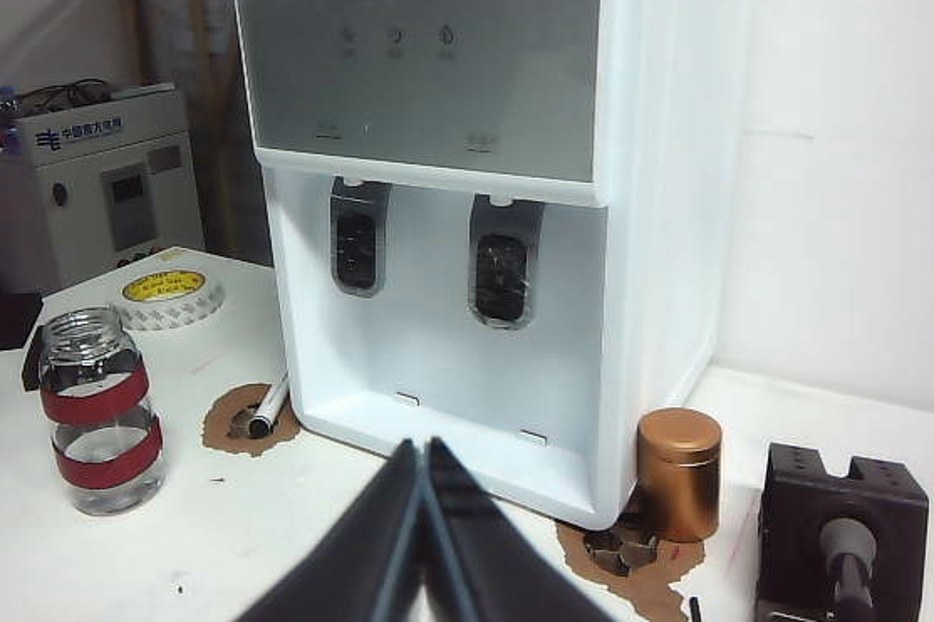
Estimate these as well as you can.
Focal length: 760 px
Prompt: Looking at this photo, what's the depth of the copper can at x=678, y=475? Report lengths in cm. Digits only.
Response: 44.1

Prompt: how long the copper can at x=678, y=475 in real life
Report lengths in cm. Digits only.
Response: 7.7

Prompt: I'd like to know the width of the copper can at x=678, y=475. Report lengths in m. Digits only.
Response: 0.045

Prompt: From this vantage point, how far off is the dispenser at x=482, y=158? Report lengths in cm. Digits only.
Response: 39.6

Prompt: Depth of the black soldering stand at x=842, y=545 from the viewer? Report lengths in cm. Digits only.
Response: 34.4

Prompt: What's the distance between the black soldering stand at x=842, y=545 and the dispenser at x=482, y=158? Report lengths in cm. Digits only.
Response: 24.5

